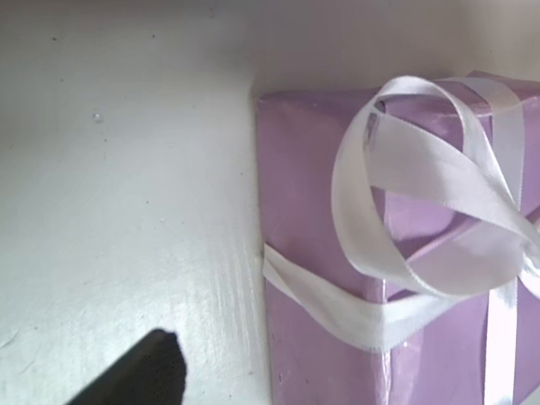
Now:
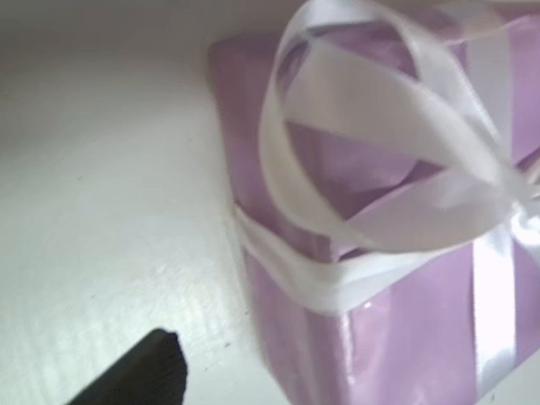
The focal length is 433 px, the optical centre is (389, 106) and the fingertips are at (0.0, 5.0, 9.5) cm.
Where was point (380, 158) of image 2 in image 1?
[426, 210]
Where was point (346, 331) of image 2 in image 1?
[387, 368]
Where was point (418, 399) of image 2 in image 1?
out of view
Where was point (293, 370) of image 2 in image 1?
out of view
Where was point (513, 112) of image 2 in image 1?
[523, 176]
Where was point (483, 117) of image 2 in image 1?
[502, 179]
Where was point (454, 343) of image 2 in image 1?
[467, 384]
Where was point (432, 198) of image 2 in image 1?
[468, 248]
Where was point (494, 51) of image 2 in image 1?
[512, 124]
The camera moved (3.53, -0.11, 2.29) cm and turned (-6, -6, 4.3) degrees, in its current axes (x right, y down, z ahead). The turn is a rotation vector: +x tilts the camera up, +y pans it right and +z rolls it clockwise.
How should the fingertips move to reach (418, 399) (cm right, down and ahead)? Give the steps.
In image 1: out of view, so can't triangulate
Estimated depth ≈ 14.1 cm
Right of the camera ≈ 0.9 cm
Down from the camera ≈ 8.9 cm
From the fingertips = (right, down, depth) − fingertips = (0.9, 8.9, 14.1) − (0.0, 5.0, 9.5) = (0.9, 3.9, 4.6) cm
If I closed now, would that point be between the fingertips? no
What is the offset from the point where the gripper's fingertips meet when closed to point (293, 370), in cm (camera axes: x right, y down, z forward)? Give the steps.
In image 1: out of view, so can't triangulate
Estimated depth ≈ 15.7 cm
Right of the camera ≈ -3.5 cm
Down from the camera ≈ 9.0 cm
From the fingertips = (right, down, depth) − fingertips = (-3.5, 9.0, 15.7) − (0.0, 5.0, 9.5) = (-3.5, 4.0, 6.2) cm
If I closed now, would that point be between the fingertips? no
